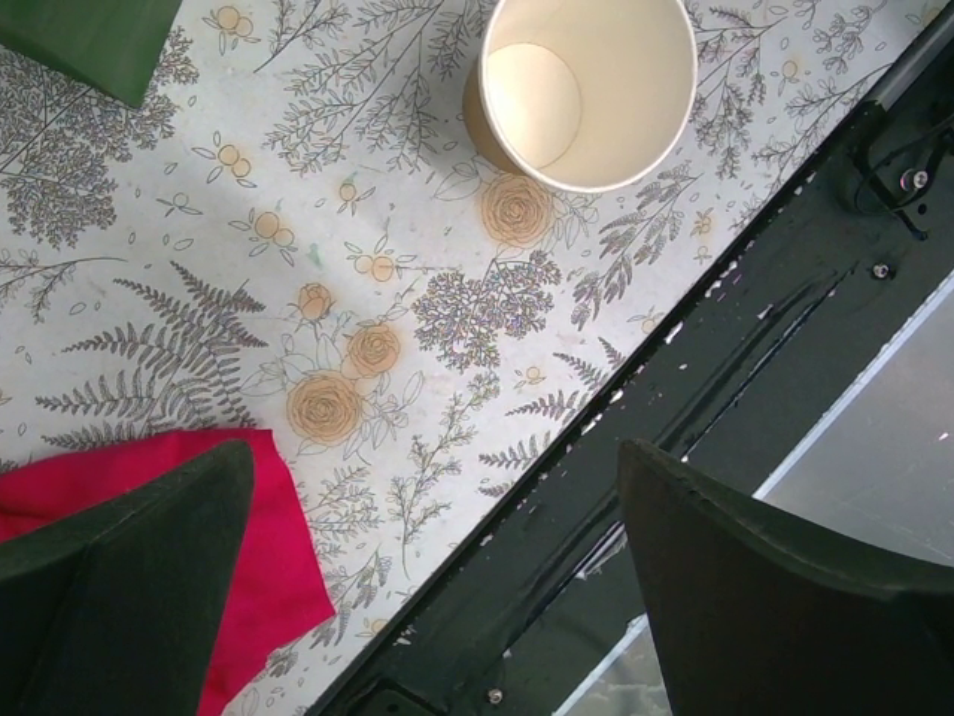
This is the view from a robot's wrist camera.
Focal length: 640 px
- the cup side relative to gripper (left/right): right
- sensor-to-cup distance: 12.8 in
